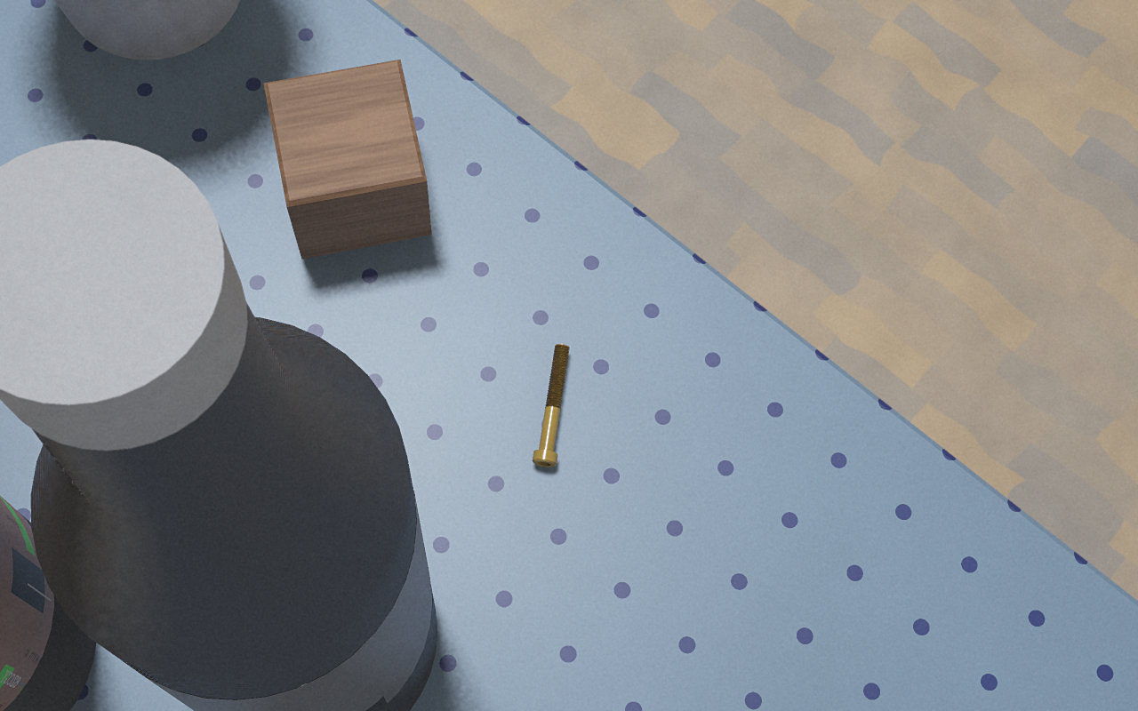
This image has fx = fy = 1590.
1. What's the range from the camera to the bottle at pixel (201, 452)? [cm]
approx. 19.0 cm
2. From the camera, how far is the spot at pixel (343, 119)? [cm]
approx. 39.2 cm
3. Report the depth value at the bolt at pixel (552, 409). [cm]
approx. 40.1 cm
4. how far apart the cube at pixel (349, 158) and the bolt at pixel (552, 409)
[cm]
approx. 8.0 cm
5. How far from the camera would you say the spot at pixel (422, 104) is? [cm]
approx. 43.3 cm
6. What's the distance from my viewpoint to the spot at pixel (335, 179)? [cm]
approx. 38.7 cm
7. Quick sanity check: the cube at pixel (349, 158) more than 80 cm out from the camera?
no
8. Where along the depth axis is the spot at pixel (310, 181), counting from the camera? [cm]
approx. 38.6 cm
